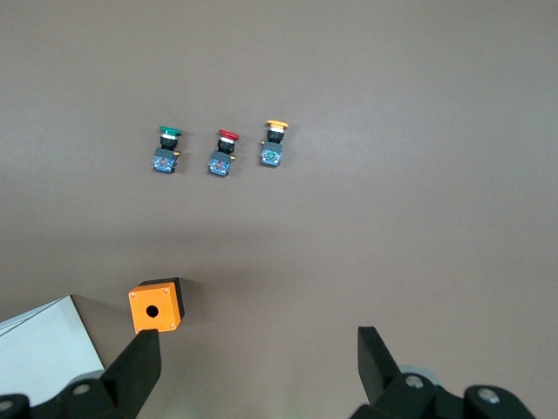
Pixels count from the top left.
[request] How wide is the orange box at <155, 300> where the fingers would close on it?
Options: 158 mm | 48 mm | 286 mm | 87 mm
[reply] 87 mm
